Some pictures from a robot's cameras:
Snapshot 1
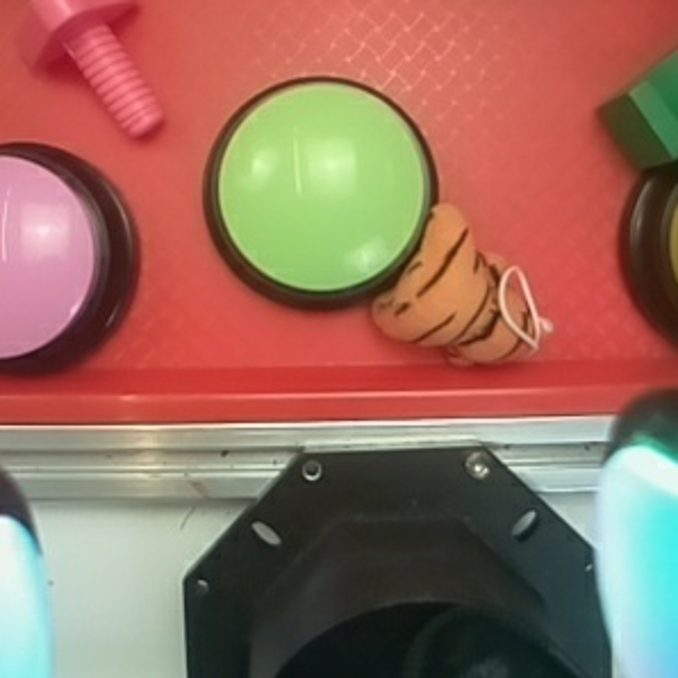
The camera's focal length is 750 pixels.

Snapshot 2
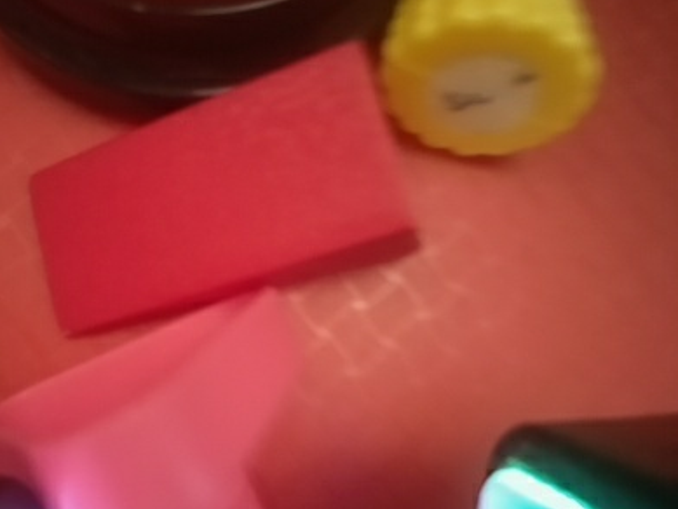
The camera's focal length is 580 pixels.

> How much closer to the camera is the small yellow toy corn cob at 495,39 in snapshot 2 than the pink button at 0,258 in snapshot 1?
17.6cm
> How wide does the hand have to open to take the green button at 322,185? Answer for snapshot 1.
Roughly 7.8cm
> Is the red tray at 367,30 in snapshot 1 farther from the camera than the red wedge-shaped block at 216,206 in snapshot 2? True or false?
True
